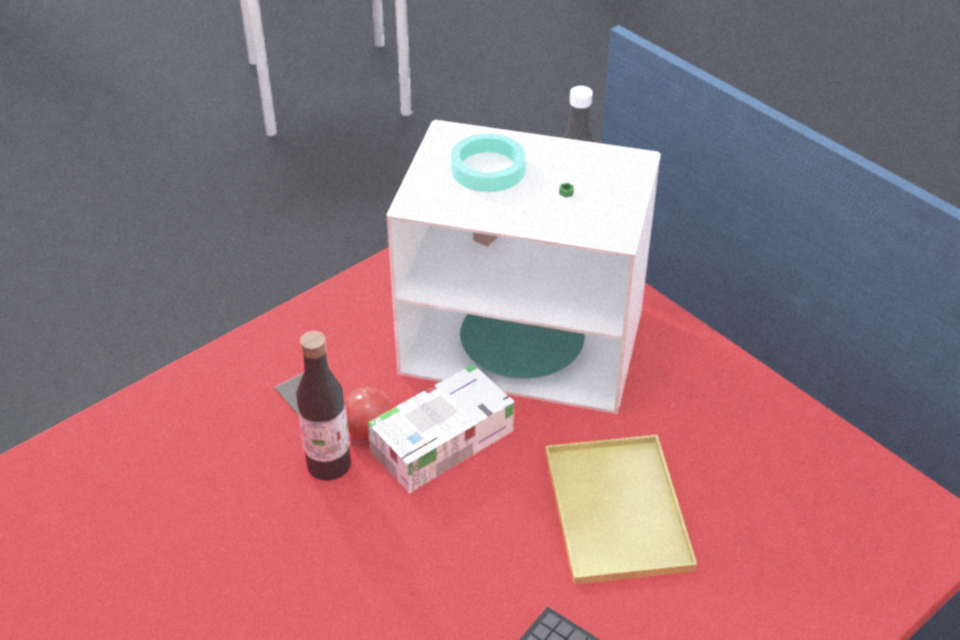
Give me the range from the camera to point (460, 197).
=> roughly 1.61 meters
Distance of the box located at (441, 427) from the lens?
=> roughly 1.63 meters
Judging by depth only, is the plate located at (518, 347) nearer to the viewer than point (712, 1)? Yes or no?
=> yes
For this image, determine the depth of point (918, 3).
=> roughly 3.94 meters
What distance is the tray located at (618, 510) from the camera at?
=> roughly 1.60 meters
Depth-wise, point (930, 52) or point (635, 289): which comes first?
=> point (635, 289)
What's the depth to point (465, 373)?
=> roughly 1.70 meters
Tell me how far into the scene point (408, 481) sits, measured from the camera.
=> roughly 1.61 meters
